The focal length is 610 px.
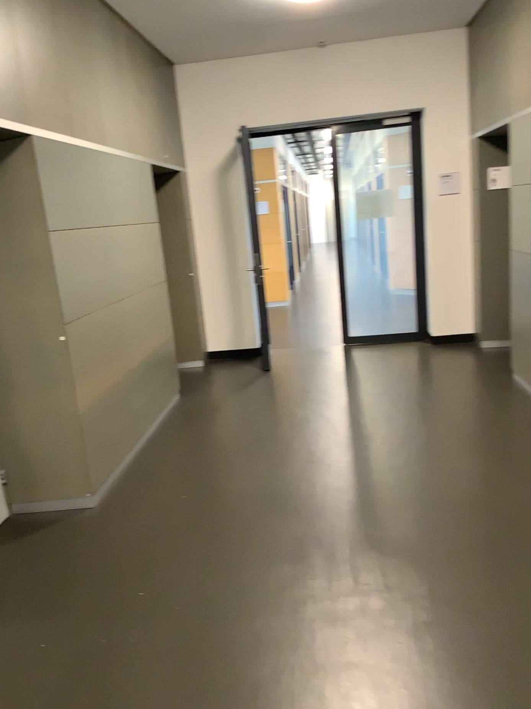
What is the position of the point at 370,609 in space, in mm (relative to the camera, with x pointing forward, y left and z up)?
(2446, -414, -1008)

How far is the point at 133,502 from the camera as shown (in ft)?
11.8

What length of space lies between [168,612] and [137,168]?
11.4 feet

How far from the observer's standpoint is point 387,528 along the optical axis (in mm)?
3027

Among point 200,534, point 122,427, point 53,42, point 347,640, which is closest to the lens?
point 347,640

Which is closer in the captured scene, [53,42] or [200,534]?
[200,534]

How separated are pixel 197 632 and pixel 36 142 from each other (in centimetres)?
249

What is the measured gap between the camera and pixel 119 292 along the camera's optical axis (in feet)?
14.3

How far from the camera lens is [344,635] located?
2.32 metres

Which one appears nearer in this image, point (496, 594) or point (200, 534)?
point (496, 594)

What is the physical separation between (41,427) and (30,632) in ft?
4.12

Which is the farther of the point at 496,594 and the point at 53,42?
the point at 53,42

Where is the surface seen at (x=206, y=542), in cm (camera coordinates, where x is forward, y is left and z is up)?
(305, 30, -93)

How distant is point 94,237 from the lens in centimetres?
395

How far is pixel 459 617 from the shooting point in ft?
7.69

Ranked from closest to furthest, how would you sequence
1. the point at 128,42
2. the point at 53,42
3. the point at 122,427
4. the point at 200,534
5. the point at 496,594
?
1. the point at 496,594
2. the point at 200,534
3. the point at 53,42
4. the point at 122,427
5. the point at 128,42

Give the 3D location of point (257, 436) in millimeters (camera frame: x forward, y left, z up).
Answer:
(4436, 56, -591)

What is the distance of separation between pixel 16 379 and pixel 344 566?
6.69ft

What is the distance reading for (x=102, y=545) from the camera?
3.12 m

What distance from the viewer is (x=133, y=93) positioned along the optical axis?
4931 millimetres

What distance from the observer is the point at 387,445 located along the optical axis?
4.05m

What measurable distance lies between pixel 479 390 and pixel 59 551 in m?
3.44

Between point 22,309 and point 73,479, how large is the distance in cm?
103
